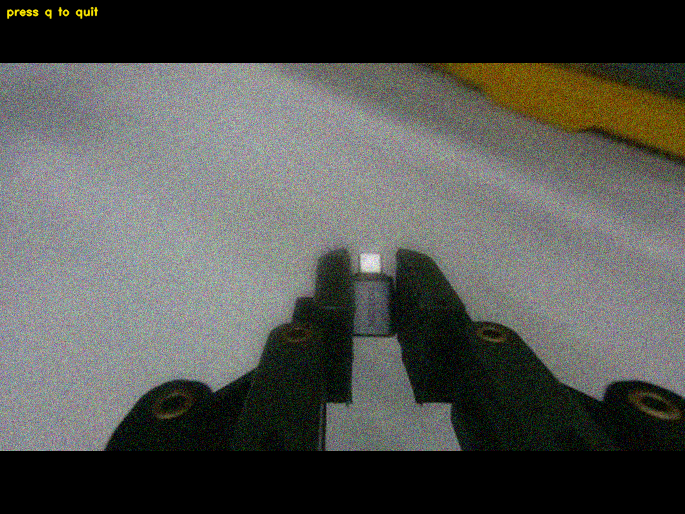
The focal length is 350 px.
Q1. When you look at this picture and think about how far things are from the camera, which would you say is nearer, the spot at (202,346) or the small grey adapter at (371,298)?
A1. the small grey adapter at (371,298)

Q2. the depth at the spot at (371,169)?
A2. 0.191 m

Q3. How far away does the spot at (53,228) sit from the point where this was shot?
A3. 0.183 m

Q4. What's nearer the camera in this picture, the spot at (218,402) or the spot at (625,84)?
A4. the spot at (218,402)

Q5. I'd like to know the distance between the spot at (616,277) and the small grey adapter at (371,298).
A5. 0.125 m

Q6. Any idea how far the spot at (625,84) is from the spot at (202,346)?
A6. 0.236 m

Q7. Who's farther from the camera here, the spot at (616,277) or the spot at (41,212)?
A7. the spot at (41,212)

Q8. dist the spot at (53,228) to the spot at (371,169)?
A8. 0.171 m

